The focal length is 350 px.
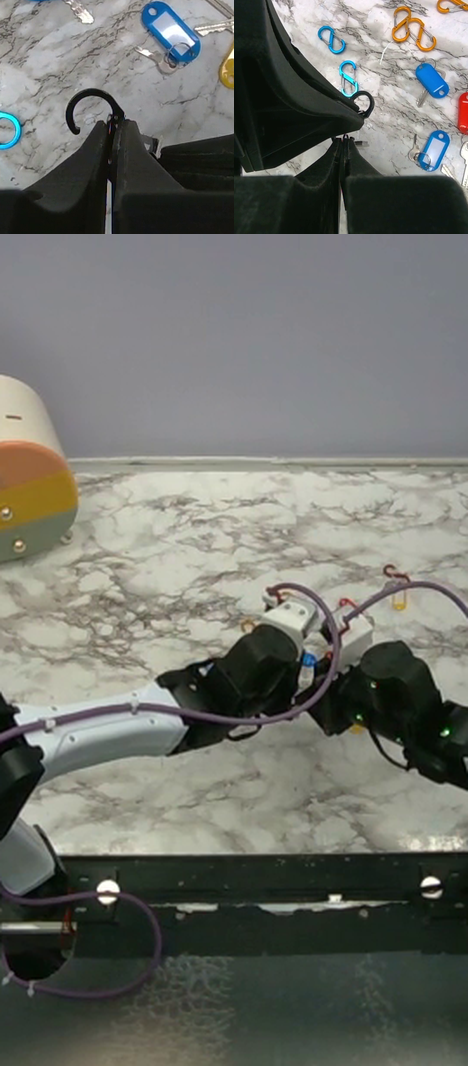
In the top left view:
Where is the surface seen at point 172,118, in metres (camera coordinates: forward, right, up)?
(0.240, 0.038, -0.001)

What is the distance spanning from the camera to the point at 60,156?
23.1cm

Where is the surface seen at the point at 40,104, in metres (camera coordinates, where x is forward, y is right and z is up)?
(0.228, -0.049, 0.009)

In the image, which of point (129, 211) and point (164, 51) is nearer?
point (129, 211)

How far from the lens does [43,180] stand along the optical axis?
8.9 centimetres

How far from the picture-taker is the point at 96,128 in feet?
0.43

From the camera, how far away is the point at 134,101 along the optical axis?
23.6cm

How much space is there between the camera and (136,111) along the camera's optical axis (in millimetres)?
237

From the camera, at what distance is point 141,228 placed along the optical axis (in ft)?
0.11

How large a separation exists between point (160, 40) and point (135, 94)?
40mm

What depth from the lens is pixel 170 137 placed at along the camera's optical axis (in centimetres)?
24.0

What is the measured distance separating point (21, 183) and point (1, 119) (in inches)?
1.67

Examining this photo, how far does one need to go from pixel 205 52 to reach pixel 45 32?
110 millimetres

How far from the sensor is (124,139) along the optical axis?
11.7 centimetres

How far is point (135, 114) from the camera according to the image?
0.24m

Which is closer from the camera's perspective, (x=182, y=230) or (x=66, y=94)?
(x=182, y=230)

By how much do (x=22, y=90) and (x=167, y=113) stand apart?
0.10m

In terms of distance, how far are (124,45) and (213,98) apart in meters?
0.07

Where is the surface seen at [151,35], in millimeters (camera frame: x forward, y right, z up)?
(236, 24, 56)

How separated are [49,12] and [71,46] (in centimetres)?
2.6

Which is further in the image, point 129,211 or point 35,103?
point 35,103
